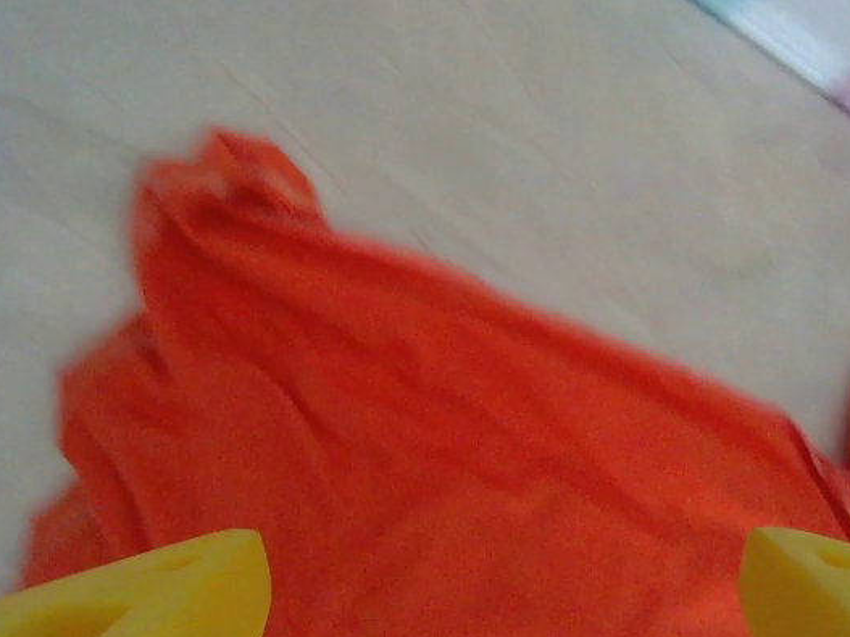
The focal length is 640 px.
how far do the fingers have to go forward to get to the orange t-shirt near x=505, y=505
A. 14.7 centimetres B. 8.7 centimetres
A
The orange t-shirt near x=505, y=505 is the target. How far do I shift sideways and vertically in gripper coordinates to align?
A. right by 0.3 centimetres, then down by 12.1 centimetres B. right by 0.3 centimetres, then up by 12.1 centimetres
A
